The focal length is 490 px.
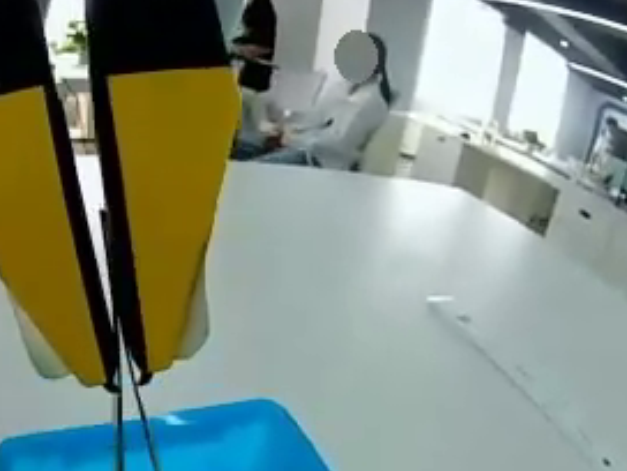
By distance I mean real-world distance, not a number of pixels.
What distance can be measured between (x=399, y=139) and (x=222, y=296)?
411.0cm

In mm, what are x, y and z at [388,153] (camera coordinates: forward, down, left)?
(4144, -702, -665)

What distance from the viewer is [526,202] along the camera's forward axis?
3.014 m

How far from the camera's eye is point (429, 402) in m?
0.326

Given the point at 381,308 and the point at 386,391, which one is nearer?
the point at 386,391

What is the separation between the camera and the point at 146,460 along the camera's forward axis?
0.554 ft

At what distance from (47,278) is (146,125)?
0.089ft

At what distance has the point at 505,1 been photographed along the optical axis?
4887mm

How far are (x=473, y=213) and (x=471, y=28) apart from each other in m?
4.552

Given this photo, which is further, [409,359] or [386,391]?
[409,359]

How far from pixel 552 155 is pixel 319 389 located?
18.335 feet

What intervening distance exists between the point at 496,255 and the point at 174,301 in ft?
2.415

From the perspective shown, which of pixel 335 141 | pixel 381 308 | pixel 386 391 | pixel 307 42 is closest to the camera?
pixel 386 391

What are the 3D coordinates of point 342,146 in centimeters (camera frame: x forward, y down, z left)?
(218.6, -39.7, -14.3)

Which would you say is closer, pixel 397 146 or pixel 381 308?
pixel 381 308

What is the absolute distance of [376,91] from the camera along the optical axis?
7.051 feet

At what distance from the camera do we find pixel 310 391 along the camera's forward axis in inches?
11.78

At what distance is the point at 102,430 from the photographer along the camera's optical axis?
15.4 centimetres

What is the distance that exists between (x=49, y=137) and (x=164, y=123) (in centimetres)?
1.7

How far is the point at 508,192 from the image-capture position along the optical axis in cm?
304.9

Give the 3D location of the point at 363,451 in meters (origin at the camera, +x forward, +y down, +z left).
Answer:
(0.262, 0.120, -0.034)

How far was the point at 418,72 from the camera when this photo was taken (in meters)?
4.448

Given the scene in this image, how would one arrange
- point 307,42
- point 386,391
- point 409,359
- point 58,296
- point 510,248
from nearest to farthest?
point 58,296
point 386,391
point 409,359
point 510,248
point 307,42
